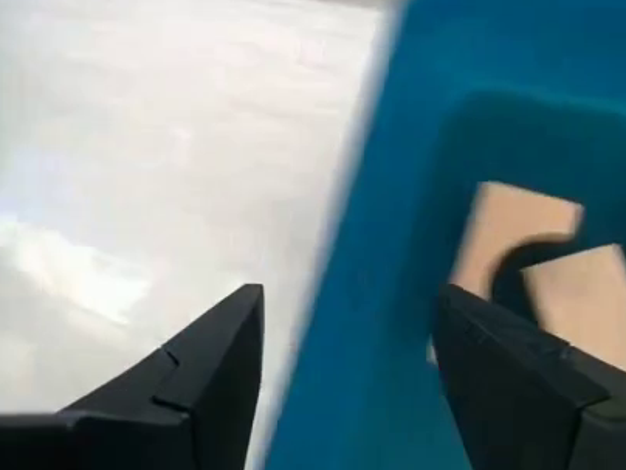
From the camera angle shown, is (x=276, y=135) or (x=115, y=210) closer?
(x=276, y=135)

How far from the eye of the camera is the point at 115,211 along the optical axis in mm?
242

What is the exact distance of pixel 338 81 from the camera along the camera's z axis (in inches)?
8.37

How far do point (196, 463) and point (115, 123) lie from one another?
223mm

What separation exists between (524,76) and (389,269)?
86 millimetres

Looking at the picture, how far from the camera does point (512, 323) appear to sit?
0.086m

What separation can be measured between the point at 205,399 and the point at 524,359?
0.149 ft

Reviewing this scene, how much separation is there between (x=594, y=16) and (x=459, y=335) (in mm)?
106

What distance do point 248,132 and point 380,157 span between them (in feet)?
0.273

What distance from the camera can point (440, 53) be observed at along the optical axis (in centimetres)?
17.5

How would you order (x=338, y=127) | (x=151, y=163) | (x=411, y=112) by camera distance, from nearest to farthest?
(x=411, y=112) → (x=338, y=127) → (x=151, y=163)

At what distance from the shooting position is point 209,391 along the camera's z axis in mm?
62

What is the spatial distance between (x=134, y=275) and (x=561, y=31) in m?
0.198

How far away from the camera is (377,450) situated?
0.634 ft

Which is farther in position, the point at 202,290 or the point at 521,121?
the point at 202,290

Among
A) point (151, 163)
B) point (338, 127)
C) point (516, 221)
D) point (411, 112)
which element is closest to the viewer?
point (516, 221)

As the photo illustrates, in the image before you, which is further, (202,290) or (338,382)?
(202,290)

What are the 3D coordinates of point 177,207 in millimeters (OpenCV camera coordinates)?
(-63, -13, 232)

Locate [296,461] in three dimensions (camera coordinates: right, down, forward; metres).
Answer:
(-0.005, 0.076, 0.171)

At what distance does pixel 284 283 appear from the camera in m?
0.212

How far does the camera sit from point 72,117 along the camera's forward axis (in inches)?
10.08

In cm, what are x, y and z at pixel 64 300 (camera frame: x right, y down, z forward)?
(-12.3, 3.2, 24.7)

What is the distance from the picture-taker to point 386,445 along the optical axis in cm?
19.2
